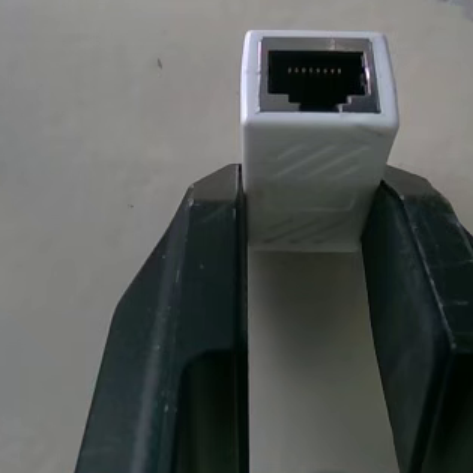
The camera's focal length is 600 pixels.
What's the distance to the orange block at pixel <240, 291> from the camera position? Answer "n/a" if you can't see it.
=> n/a
Point to the small white boxy plastic coupler, then give the depth in centimeters. Answer "n/a" if you can't see it.
=> <314, 134>, 8.0 cm
